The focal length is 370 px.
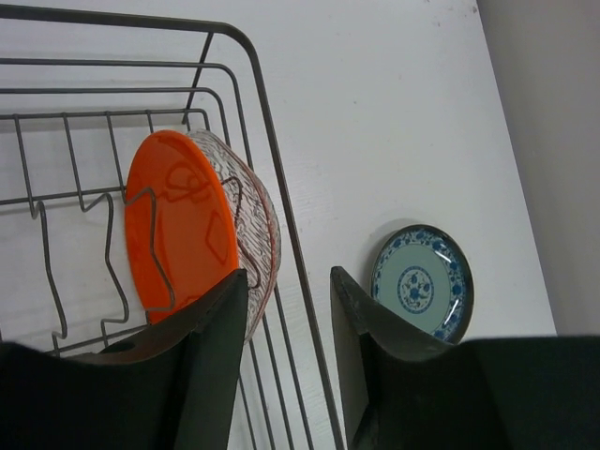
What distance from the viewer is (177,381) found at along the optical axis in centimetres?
6.5

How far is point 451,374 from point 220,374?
74 mm

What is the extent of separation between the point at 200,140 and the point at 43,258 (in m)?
0.17

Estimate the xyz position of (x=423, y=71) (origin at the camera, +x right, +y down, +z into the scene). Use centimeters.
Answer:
(15.9, -20.4, 48.3)

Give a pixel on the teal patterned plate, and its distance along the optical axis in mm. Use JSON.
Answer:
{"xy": [421, 284], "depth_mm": 429}

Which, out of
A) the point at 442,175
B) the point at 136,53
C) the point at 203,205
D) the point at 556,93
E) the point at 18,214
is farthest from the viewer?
the point at 556,93

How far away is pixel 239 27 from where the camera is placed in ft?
1.23

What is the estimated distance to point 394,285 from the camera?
412 millimetres

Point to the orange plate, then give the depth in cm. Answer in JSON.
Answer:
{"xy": [179, 230], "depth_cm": 22.8}

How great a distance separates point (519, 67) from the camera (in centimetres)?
56.5

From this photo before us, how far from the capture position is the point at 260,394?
337mm

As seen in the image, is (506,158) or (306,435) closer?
(306,435)

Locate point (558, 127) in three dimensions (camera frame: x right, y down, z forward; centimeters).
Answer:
(37.4, -14.5, 53.4)

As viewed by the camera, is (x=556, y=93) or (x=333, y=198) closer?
(x=333, y=198)

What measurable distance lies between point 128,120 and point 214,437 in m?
0.30

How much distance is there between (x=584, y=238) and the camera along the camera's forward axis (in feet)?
1.74

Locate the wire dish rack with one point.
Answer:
(273, 187)

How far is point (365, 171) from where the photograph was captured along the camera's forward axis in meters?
0.42

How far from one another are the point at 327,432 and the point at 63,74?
1.311 ft

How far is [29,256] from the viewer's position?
27.6cm
